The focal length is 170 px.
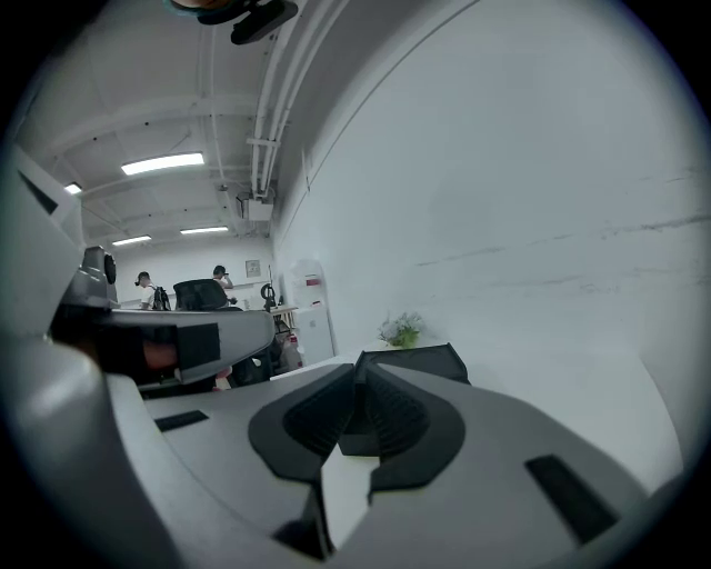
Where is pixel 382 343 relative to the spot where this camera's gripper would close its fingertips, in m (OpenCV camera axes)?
(0.114, 0.202, 0.552)

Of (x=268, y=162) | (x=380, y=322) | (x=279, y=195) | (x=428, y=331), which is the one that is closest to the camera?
(x=428, y=331)

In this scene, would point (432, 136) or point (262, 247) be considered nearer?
point (432, 136)

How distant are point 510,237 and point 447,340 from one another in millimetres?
410

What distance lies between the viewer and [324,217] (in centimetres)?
136.8

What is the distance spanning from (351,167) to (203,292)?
3.738 ft

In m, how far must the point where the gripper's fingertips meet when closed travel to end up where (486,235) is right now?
0.529

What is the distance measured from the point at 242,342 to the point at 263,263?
5.843 m

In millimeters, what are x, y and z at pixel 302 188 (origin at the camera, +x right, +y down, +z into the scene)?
(-647, -1123, 1813)

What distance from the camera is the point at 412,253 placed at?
0.663m

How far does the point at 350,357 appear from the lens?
1.916 feet

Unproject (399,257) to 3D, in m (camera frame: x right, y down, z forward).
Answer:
(0.190, -0.109, 0.728)

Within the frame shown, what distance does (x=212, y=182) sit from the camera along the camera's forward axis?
2.403 m

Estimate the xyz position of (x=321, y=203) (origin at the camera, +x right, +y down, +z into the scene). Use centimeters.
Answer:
(-31.2, -69.5, 140.0)

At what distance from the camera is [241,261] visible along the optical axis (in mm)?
4667

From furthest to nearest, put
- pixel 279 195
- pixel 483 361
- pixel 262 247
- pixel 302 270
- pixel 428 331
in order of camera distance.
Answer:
pixel 262 247 > pixel 279 195 > pixel 302 270 > pixel 428 331 > pixel 483 361

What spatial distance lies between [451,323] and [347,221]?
0.857 m

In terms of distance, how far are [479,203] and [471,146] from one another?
195 millimetres

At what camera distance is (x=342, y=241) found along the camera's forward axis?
115.1 centimetres

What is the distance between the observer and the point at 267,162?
1.739 m

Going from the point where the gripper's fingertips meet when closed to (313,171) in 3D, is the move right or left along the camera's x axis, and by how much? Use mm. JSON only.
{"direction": "left", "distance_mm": 423}

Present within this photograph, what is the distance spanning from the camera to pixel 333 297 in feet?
4.620

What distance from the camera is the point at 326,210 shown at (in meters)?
1.337

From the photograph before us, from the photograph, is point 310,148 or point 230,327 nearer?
point 230,327

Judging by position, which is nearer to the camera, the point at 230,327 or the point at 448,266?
the point at 230,327

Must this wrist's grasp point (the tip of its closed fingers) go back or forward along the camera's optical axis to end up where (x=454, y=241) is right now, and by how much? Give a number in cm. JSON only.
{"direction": "forward", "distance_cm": 39.6}

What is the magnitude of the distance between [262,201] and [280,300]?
2.914 metres
